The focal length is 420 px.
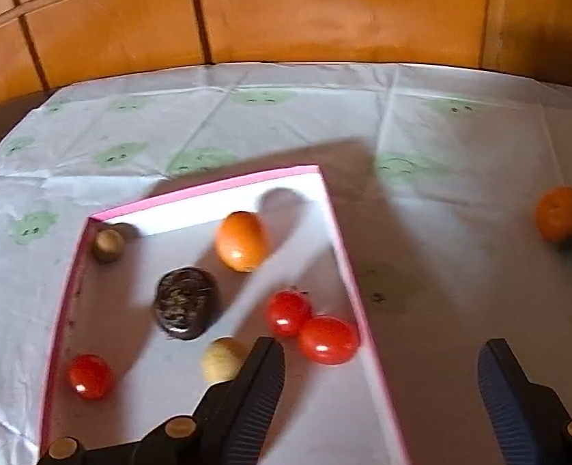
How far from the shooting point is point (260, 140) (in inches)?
15.08

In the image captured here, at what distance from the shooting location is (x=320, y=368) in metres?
0.22

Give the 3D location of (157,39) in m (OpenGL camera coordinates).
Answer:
(-0.203, 0.279, -0.556)

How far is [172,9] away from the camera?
1.694 feet

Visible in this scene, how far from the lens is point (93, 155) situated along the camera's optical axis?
42.8cm

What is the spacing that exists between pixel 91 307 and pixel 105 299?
13 mm

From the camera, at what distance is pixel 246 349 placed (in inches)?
8.58

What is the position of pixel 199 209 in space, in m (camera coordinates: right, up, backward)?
(-0.065, 0.017, -0.309)

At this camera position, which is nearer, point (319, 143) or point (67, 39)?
point (319, 143)

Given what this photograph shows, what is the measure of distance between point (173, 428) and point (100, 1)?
65.1cm

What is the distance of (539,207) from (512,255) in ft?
0.13

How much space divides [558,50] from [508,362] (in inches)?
19.02

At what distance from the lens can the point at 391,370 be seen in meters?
0.21

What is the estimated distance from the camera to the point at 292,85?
453 mm

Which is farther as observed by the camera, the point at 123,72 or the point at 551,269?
the point at 123,72

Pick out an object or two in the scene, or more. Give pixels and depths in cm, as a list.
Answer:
- small pale yellow round fruit (221, 360): 20.7 cm
- small brownish round fruit (108, 244): 29.4 cm
- round orange fruit (241, 240): 25.9 cm
- shallow pink-rimmed rectangular tray (366, 326): 19.9 cm

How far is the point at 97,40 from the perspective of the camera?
0.58 m

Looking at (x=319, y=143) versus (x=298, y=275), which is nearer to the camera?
(x=298, y=275)
